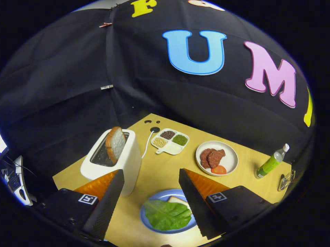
the depth at the blue plate at (159, 196)? Round it. Say it as you would aloud.

twenty-eight centimetres

Depth reading at the brown-crusted slice at (115, 143)? Round it. Say it as you would aloud.

twenty-six centimetres

I'd like to know which is nearer the camera: the spot at pixel (61, 95) or the white toaster at (127, 164).

the white toaster at (127, 164)

Taking depth into account, what's the distance between the white toaster at (127, 164) and the brown-crusted slice at (115, 143)? Round it. Say it as you would aloud.

seven centimetres

Find the depth of the light wood table at (163, 168). Round it. Say it as you would aloud.

forty-one centimetres

